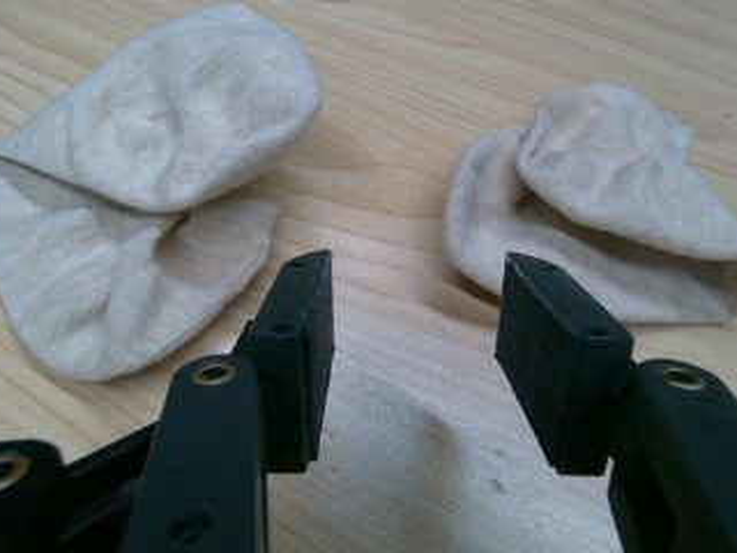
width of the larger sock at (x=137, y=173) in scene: 9.9 centimeters
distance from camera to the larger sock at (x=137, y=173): 13.0 centimeters
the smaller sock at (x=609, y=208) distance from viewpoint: 14.0 centimeters
